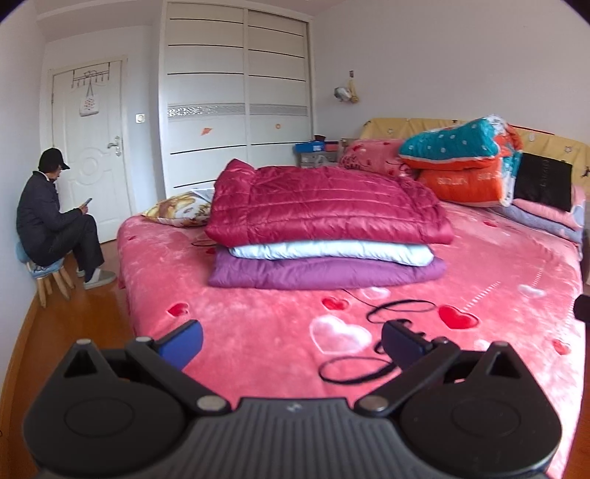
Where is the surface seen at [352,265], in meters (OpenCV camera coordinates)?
(0.112, 0.012, 0.516)

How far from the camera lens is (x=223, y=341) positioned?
39.3 centimetres

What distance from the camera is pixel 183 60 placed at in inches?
68.08

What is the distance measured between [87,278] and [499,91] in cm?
296.1

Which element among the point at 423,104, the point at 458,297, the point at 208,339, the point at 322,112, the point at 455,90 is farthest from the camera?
the point at 322,112

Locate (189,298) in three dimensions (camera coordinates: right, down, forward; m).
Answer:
(-0.202, 0.076, 0.500)

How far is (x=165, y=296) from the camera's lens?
1.640 ft

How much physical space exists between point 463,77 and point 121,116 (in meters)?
2.86

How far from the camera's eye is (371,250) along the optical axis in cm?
50.6

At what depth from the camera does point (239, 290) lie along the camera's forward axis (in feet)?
1.73

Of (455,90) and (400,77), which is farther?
(400,77)

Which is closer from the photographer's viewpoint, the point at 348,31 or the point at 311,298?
the point at 311,298

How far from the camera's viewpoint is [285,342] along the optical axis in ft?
1.29

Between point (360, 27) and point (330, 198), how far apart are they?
2392 mm

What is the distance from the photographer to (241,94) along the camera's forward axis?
6.988 feet

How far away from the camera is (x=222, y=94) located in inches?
80.10

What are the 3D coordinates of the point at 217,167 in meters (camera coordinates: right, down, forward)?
(-0.663, -0.796, 2.233)

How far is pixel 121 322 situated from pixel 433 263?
4.414ft

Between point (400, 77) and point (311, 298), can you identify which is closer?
point (311, 298)

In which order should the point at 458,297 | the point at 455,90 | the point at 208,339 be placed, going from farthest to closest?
the point at 455,90, the point at 458,297, the point at 208,339

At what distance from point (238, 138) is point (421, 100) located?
1.58 metres

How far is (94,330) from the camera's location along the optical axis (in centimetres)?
106.9

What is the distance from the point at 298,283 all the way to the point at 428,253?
0.894ft
